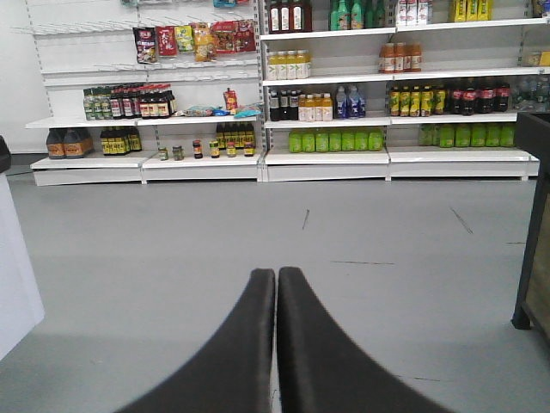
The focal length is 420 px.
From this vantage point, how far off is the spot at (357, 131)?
Approx. 309.4 centimetres
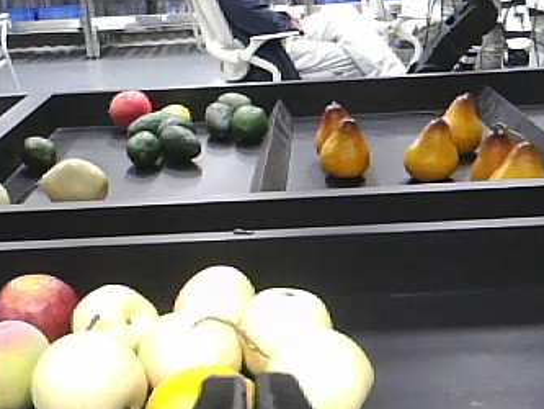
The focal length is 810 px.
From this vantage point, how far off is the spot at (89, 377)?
Approx. 58.0 centimetres
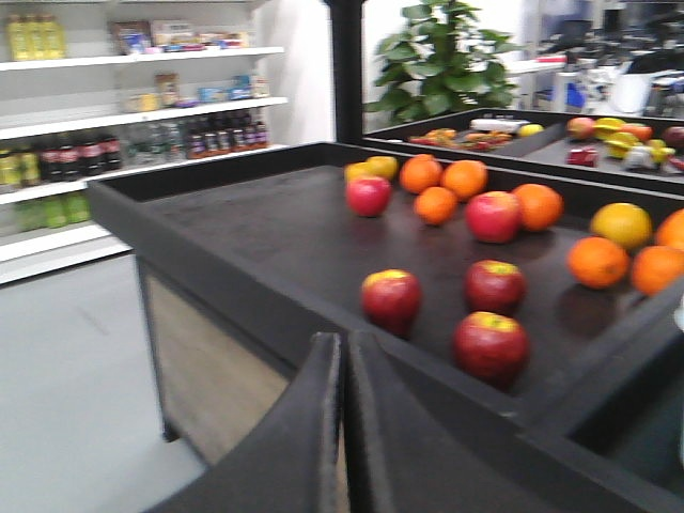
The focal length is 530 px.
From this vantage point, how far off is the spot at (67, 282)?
Approx. 257.7 centimetres
